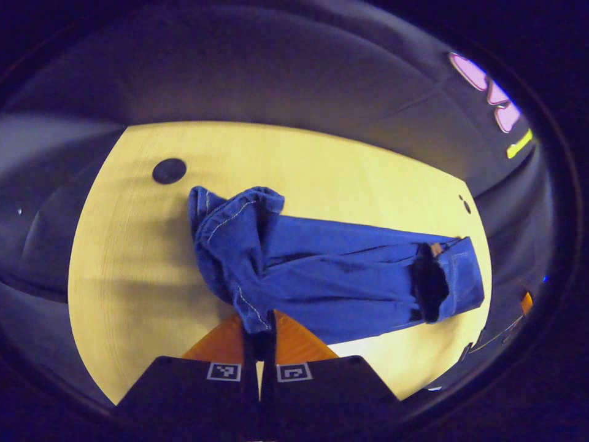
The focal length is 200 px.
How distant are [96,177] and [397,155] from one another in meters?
0.70

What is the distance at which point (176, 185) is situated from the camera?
0.831ft

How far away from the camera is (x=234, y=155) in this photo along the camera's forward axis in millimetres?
304

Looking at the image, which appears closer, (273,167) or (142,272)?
(142,272)

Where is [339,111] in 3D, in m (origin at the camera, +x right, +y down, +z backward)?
(0.089, -0.217, -0.292)

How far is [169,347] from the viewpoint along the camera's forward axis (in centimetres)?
16.0

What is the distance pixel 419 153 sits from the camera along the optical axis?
427mm

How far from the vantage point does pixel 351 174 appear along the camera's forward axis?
375 millimetres

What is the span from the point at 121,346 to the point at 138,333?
49 millimetres

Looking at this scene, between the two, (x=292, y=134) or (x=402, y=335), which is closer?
(x=402, y=335)

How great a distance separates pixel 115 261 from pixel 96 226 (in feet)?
0.26

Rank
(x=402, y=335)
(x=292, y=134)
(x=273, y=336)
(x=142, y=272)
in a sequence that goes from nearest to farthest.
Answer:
(x=273, y=336)
(x=142, y=272)
(x=402, y=335)
(x=292, y=134)

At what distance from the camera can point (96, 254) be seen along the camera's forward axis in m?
0.17

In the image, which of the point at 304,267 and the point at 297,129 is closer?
the point at 304,267

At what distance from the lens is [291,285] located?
0.23 metres

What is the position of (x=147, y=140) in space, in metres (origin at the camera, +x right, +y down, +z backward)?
(-0.260, -0.173, -0.257)

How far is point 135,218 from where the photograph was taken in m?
0.21

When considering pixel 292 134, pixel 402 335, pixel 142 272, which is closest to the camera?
pixel 142 272

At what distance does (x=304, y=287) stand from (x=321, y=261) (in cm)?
4.5

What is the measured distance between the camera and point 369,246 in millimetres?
285

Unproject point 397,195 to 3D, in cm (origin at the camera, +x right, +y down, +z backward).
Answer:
(24.0, -6.5, -40.4)

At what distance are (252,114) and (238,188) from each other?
165 mm

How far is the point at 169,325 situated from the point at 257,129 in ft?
1.30
